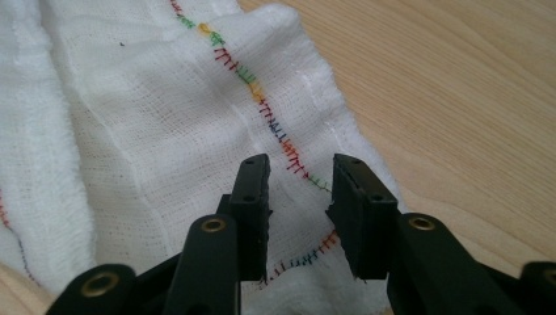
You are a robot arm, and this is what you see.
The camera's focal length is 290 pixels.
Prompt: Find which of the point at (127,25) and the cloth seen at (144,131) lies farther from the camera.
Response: point at (127,25)

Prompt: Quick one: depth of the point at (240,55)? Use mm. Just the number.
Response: 118

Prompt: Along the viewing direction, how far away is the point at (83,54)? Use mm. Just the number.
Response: 114

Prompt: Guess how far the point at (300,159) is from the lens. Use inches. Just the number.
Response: 4.1

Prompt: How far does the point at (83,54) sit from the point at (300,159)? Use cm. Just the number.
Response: 9.7

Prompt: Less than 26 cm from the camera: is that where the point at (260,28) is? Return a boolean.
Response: true

